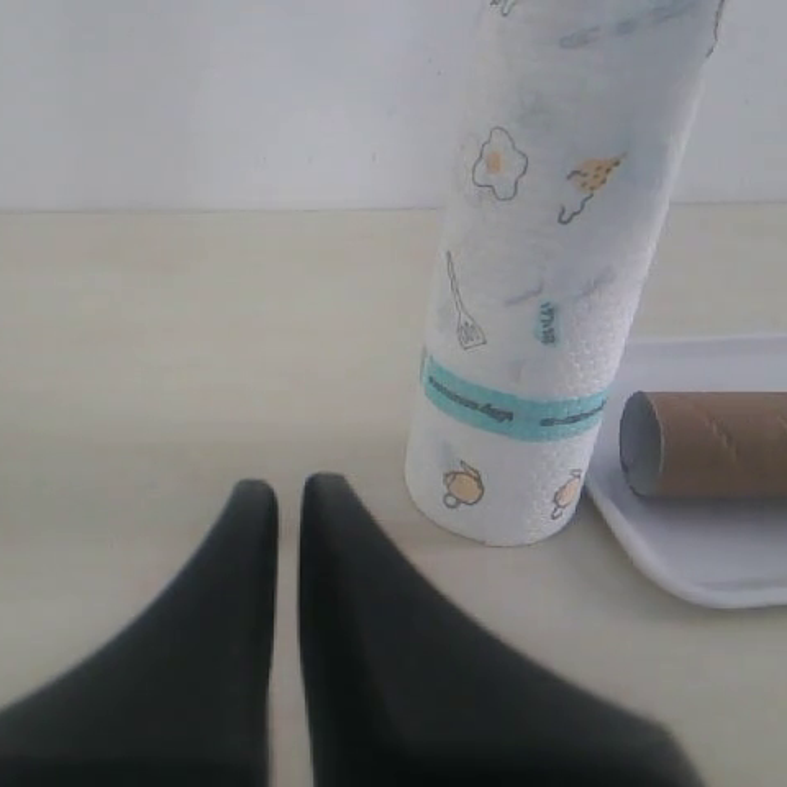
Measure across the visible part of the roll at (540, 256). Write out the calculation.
Actual size ≈ 7.8 cm
Opposite edges: (441, 234), (645, 281)
Size in pixels = sqrt((645 - 441)^2 + (281 - 234)^2) = 209 px
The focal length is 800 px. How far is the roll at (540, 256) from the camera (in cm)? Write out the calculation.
Distance = focal length * actual size / size in pixels = 800 * 7.8 / 209 = 29.9 cm
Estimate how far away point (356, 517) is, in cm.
10.3
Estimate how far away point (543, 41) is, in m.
0.26
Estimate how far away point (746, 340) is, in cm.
50.3
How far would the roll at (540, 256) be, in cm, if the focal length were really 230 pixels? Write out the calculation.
Distance = focal length * actual size / size in pixels = 230 * 7.8 / 209 = 8.6 cm
